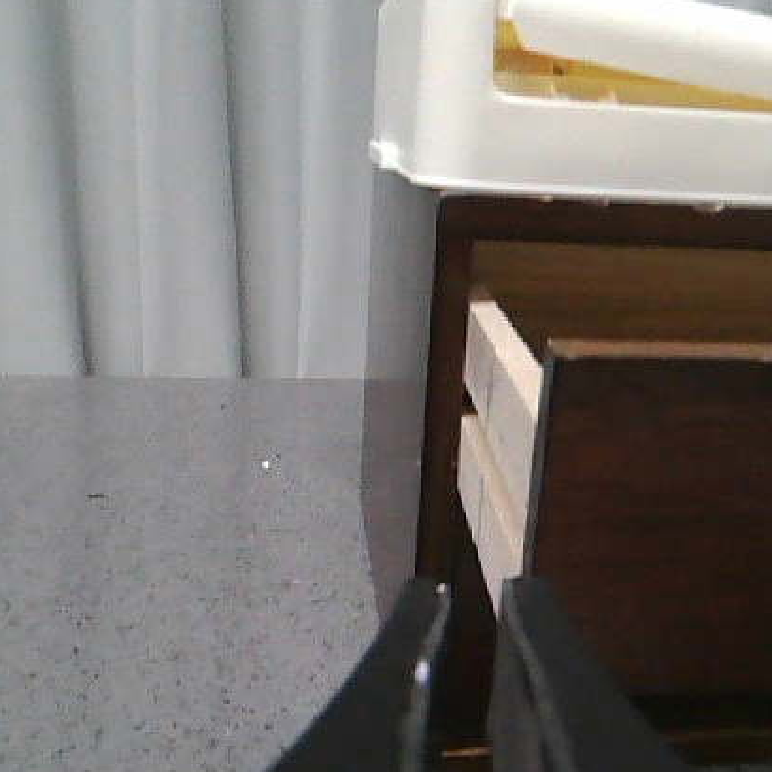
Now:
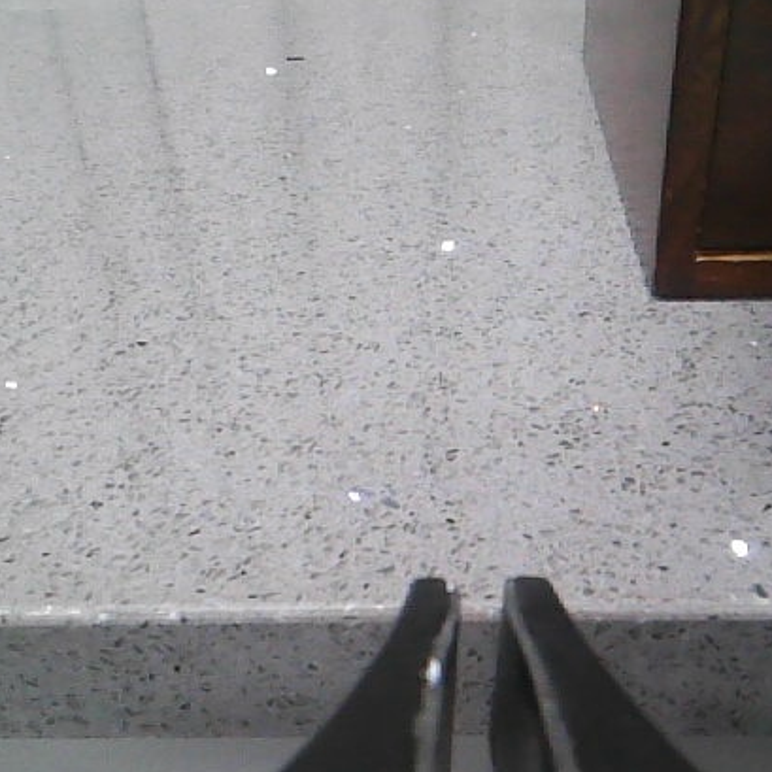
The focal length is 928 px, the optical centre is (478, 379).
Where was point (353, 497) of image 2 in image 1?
out of view
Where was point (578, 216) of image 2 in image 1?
hidden
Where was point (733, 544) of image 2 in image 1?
out of view
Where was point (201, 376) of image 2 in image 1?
out of view
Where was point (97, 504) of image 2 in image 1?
out of view
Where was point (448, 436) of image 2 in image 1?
out of view
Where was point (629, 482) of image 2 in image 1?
out of view
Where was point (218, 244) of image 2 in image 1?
[6, 740]
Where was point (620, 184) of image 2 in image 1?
hidden
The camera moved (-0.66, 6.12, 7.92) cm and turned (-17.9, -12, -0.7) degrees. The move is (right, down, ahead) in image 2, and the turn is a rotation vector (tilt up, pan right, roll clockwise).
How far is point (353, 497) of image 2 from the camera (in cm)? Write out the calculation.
In image 1: out of view, so can't triangulate
Depth ≈ 21.6 cm
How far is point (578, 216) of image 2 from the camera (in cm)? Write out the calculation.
In image 1: hidden, so can't triangulate
Depth ≈ 33.6 cm
